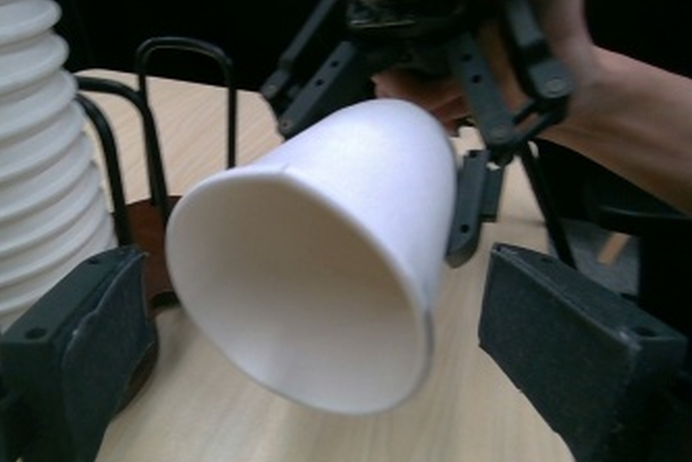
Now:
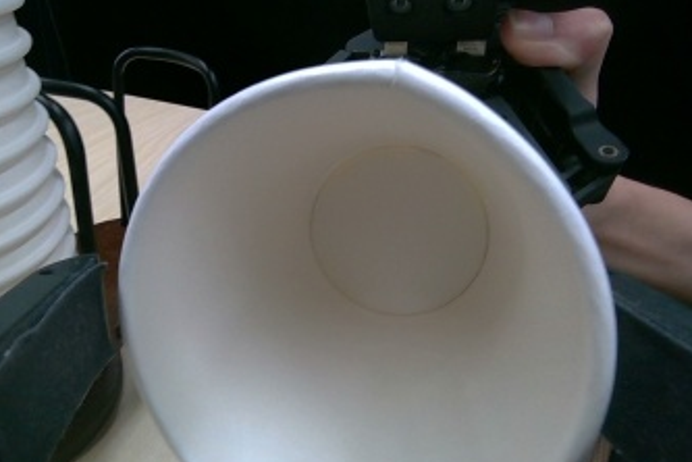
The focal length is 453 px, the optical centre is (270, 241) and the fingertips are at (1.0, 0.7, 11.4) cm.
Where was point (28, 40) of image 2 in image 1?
[65, 49]
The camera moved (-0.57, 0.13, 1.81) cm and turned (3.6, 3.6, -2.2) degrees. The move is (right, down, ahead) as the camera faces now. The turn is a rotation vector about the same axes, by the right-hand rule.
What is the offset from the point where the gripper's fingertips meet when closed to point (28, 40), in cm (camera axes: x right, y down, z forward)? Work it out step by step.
Match in image 1: (65, 49)
Lens distortion: small
Without the rotation = (65, 49) rotated by (-3.6, -3.6, 2.2) degrees = (43, 68)
Shift in y = 68 - 40 = 28 px
Pixels from centre = 68 - 241 = -173 px
Depth = (focal length · move down - pixels from centre · move ahead) / shift = (453 · 0.13 - (-173) · 1.81) / 28 = (58.89 - (-313.13)) / 28 = 372.02 / 28 = 13.3 cm
Right of the camera = (x - centre x) · depth / focal length = (28 - 270) · 13.3 / 453 = -7.1 cm
Down from the camera = (y - centre y) · depth / focal length = (40 - 241) · 13.3 / 453 = -5.9 cm
From the fingertips = (right, down, depth) - fingertips = (-7.1, -5.9, 13.3) - (1.0, 0.7, 11.4) = (-8.1, -6.6, 1.9) cm
Between the fingers? no
